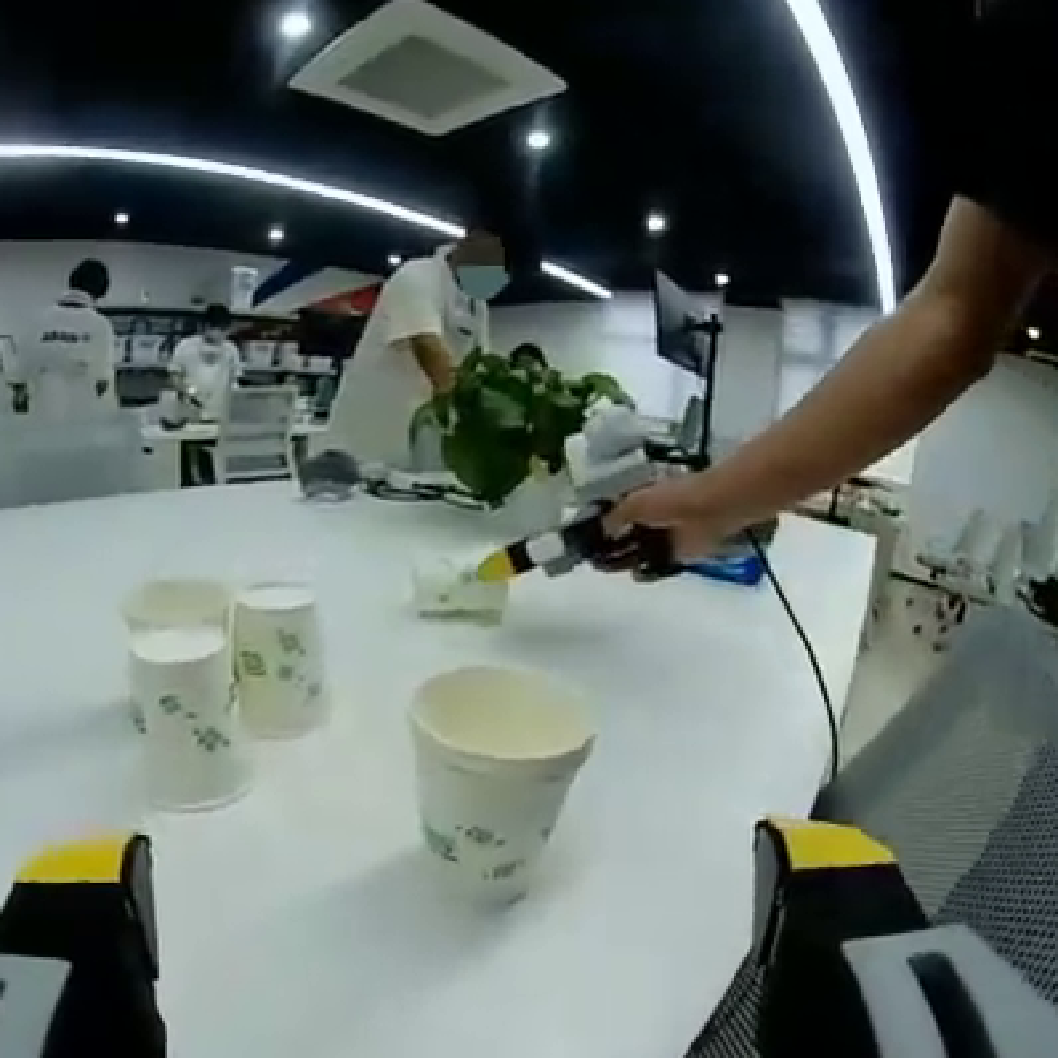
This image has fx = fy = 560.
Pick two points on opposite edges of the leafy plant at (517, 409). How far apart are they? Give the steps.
Real span ≈ 23.8 cm
Edge pixels: (452, 473), (555, 373)
Apparent span = sqrt((555 - 452)^2 + (473 - 373)^2) = 144 px
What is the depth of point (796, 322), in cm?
460.0
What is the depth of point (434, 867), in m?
0.231
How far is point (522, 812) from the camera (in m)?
0.197
